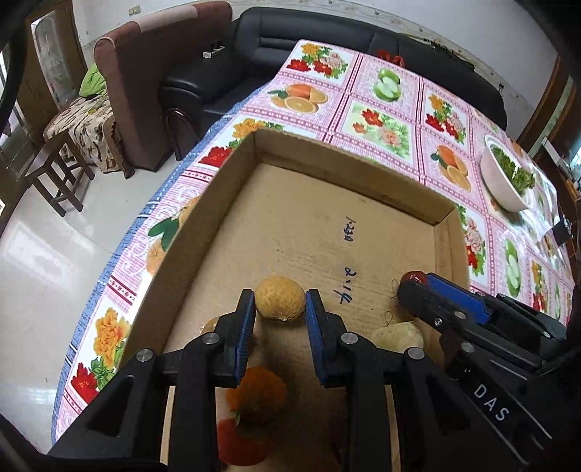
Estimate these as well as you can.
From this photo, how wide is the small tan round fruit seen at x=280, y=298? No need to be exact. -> Something like 3 centimeters.
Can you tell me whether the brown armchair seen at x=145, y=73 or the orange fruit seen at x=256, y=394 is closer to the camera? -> The orange fruit sits closer.
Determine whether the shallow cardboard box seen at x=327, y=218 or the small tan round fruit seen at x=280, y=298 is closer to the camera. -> The closer one is the small tan round fruit.
